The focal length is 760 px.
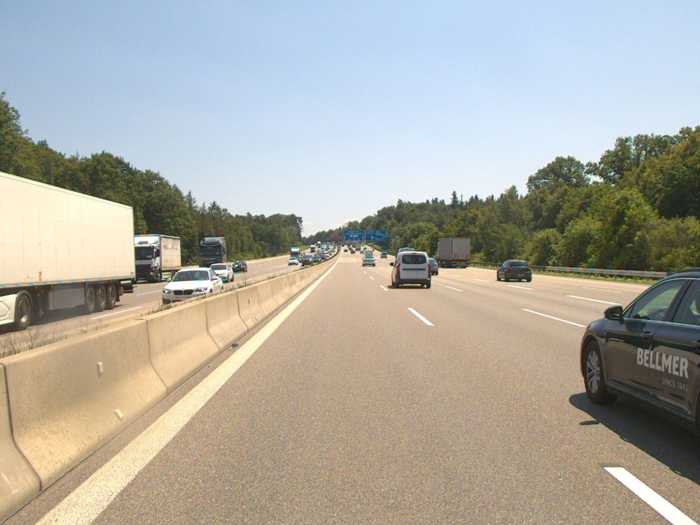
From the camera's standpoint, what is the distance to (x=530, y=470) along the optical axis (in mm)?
5537

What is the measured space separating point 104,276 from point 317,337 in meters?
15.9

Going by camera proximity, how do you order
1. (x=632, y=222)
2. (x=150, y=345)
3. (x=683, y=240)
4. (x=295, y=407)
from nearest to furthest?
(x=295, y=407) < (x=150, y=345) < (x=683, y=240) < (x=632, y=222)

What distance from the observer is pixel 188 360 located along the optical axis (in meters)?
9.73

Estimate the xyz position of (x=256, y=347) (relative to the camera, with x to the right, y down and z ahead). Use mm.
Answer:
(-1583, 1371, 12884)

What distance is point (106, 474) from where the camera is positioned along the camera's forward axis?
535cm

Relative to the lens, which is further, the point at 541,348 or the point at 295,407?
the point at 541,348

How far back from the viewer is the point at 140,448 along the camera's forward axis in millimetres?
6090

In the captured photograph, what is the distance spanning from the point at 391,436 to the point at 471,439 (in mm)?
686

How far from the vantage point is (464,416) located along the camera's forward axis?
7327 mm

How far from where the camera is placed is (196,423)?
6994 mm

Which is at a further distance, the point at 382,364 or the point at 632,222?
the point at 632,222

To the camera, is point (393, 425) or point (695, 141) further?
point (695, 141)

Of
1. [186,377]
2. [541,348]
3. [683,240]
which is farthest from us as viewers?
[683,240]

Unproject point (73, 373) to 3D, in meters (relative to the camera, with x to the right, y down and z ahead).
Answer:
(-2.16, 0.83, 5.96)

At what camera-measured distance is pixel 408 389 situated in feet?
28.9

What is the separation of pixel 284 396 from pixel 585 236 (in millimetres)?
74882

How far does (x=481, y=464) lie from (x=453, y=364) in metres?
5.38

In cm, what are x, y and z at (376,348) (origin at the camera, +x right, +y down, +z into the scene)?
(45, 138, 1273)

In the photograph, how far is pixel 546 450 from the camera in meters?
6.03

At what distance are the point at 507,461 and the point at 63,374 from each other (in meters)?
3.44

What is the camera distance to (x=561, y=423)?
704 cm

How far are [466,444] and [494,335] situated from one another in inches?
360
